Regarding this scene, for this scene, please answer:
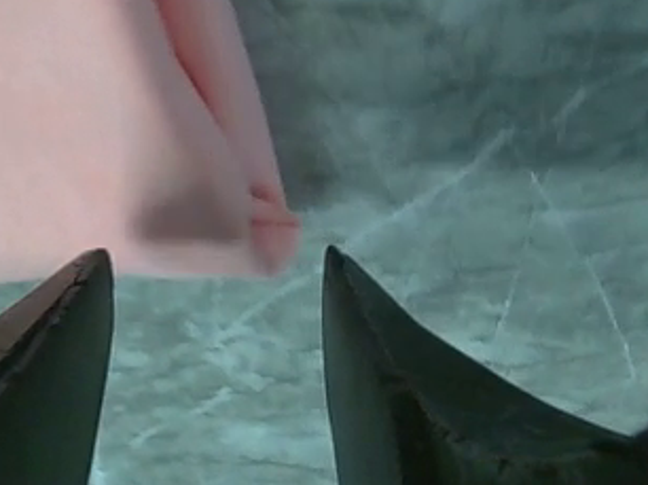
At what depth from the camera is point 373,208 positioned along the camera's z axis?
17.6 cm

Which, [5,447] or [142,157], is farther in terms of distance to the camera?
[142,157]

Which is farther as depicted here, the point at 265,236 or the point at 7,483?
the point at 265,236

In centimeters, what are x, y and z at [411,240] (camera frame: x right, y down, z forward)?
(1.8, -0.1, 18.0)

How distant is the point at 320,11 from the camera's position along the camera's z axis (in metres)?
0.149

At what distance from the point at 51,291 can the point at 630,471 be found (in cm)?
9.6

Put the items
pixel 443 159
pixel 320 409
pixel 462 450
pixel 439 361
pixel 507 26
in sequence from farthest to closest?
1. pixel 320 409
2. pixel 443 159
3. pixel 507 26
4. pixel 439 361
5. pixel 462 450

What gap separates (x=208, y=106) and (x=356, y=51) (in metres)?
0.031

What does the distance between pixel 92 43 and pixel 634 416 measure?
14.7cm

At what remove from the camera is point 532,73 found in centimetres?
15.0

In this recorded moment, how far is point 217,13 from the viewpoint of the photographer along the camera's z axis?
0.136m

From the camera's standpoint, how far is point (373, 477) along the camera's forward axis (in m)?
0.089

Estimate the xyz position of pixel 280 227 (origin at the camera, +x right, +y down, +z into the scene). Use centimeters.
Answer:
(-0.8, -0.3, 15.9)

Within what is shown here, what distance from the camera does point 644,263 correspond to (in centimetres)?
17.3

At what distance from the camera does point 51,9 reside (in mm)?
131

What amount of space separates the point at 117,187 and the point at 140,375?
9.0 cm

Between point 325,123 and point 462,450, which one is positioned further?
point 325,123

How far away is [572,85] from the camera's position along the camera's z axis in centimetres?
15.1

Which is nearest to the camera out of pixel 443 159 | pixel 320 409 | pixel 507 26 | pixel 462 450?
pixel 462 450

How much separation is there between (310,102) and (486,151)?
35 millimetres

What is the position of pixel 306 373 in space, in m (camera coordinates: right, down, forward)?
(-0.005, 0.033, 0.213)

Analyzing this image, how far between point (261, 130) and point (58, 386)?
64mm

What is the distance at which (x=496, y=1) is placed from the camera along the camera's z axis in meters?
0.143
